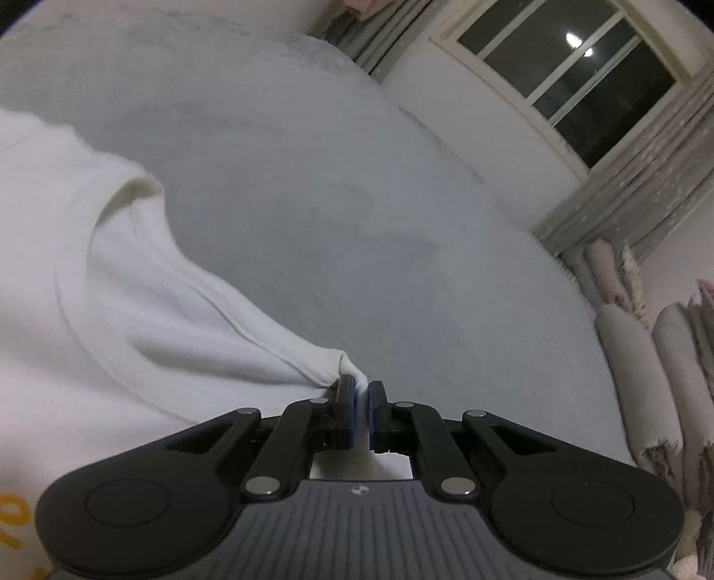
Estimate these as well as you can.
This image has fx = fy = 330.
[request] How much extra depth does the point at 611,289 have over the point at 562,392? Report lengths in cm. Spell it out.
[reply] Ninety-eight centimetres
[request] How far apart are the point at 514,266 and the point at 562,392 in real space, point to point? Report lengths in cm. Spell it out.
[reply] Twenty-six centimetres
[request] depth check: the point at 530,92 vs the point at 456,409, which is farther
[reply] The point at 530,92
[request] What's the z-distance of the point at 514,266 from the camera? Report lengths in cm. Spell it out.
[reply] Fifty-five centimetres
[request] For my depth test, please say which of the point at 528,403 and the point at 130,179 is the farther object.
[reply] The point at 528,403
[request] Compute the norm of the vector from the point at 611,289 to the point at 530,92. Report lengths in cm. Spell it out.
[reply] One hundred forty centimetres
